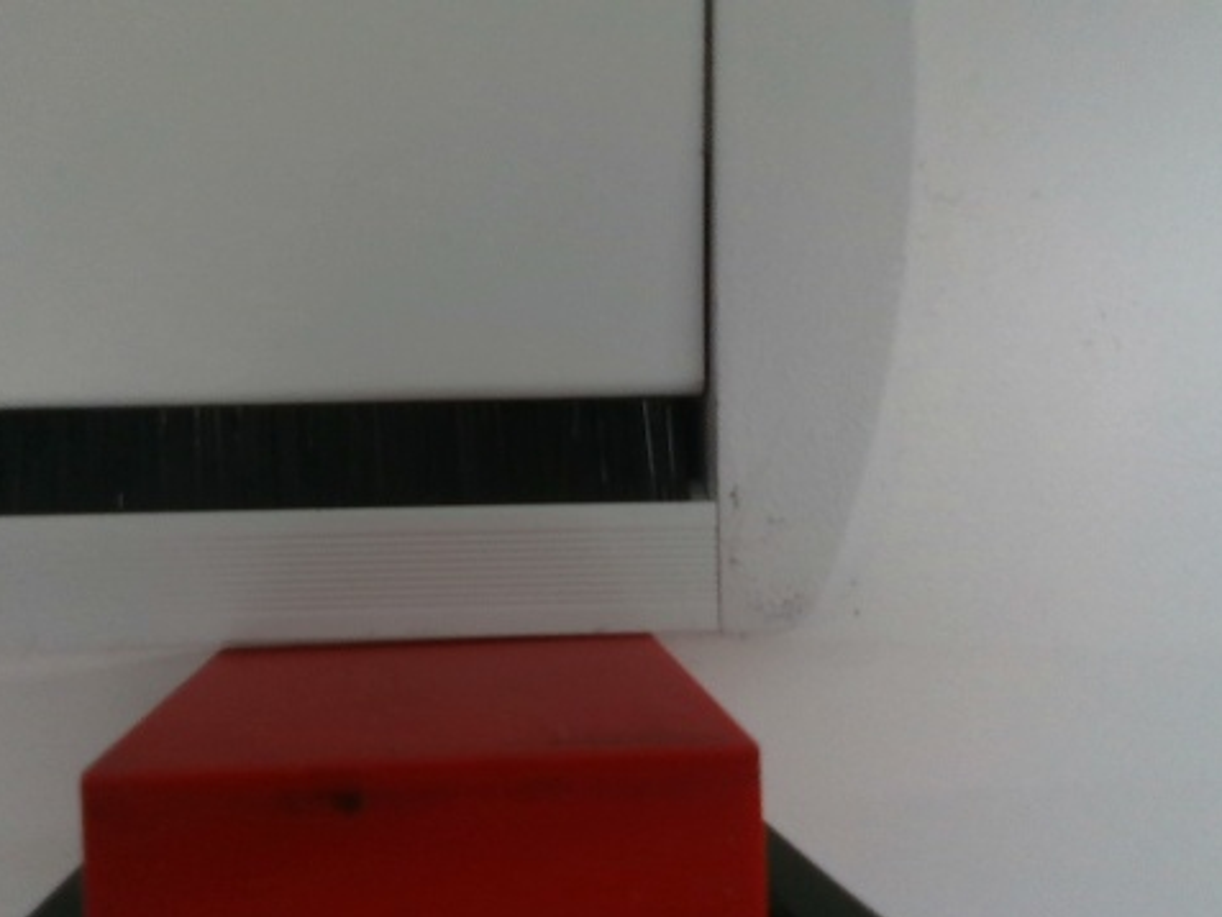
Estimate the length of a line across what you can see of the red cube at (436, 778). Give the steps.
Physical size ≈ 5.9 cm
Edges: (83, 778), (759, 778)
Size in the image = 759 − 83 = 676 px
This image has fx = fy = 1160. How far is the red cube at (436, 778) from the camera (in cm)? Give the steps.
Distance from the camera = focal length × physical size / size in the image = 1160 × 5.9 / 676 = 10.1 cm
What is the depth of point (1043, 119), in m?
0.148
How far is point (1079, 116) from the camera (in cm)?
14.7
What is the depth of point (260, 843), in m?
0.099
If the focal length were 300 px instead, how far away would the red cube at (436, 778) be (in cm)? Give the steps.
Distance from the camera = focal length × physical size / size in the image = 300 × 5.9 / 676 = 2.6 cm
